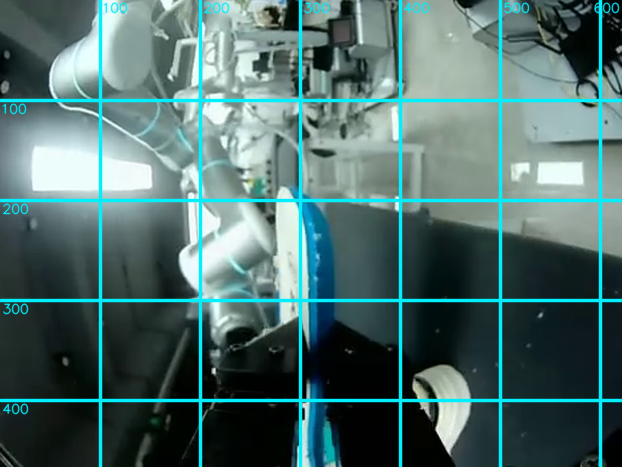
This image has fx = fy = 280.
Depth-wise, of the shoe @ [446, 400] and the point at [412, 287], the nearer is the shoe @ [446, 400].
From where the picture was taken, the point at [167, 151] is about 52 centimeters away.
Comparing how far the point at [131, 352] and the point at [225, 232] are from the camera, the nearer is the point at [225, 232].
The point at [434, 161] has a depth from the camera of 137 centimeters.
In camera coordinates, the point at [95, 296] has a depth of 265 centimeters.
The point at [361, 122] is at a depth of 231 centimeters.
